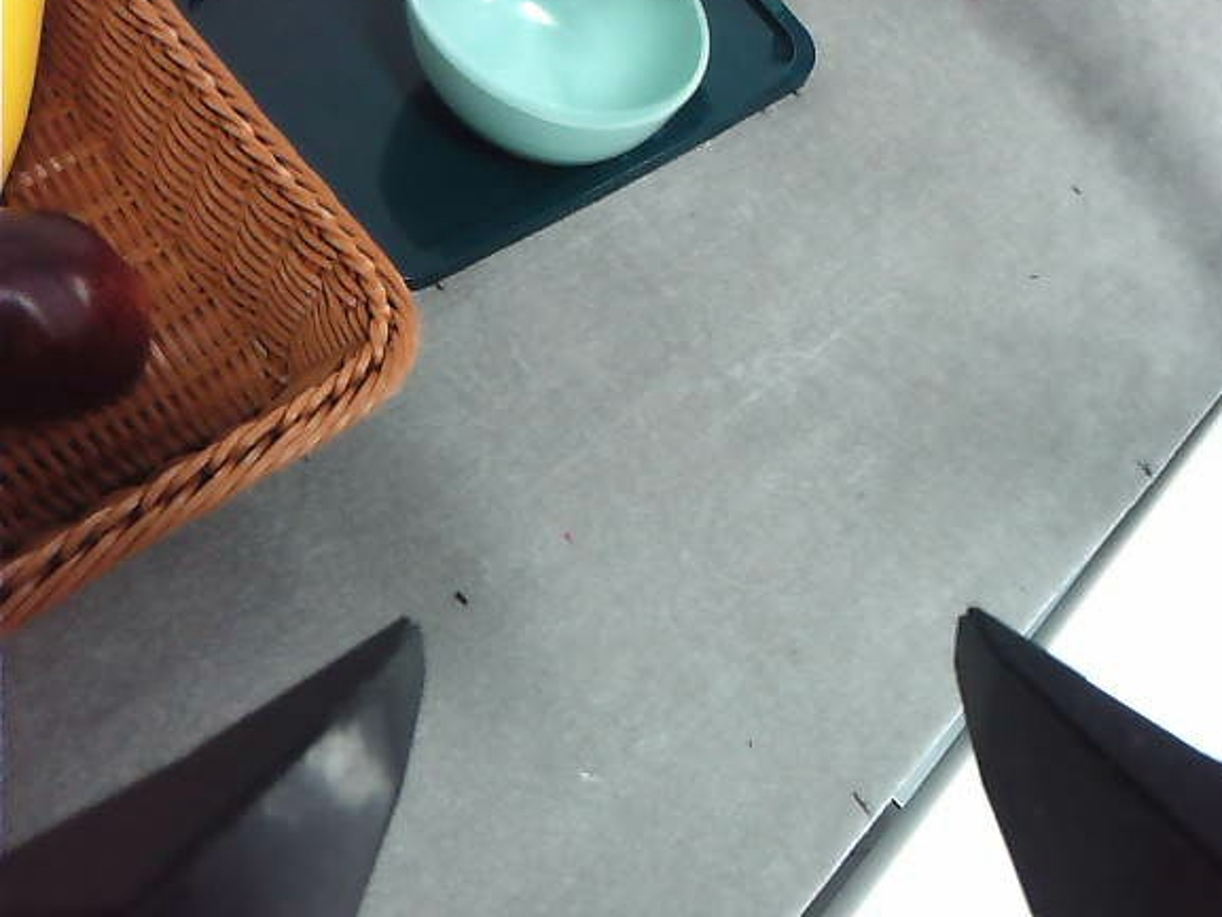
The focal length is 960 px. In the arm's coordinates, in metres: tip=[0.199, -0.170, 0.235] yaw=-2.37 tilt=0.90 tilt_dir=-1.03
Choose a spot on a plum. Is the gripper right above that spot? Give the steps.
Plum: at (64, 314)
Where the gripper would land: (512, 829)
Offset right in the image ≈ -0.137 m
Offset up in the image ≈ 0.115 m
Image right, in the arm's axes = (cos(yaw), sin(yaw)) = (cos(-2.37), sin(-2.37)) = (-0.717, -0.697)
Image up, in the arm's axes = (-sin(yaw), cos(yaw)) = (0.697, -0.717)
Move = offset right · image right + offset up · image up = -0.137 · (-0.717, -0.697) + 0.115 · (0.697, -0.717) = (0.178, 0.013) m
Goal = tip + move = (0.199, -0.170) + (0.178, 0.013) = (0.377, -0.157) m
Distance to move = √(0.178² + 0.013²) = 0.178 m
Lined up (within 0.02 m)? 0.178 ≥ 0.02, so no
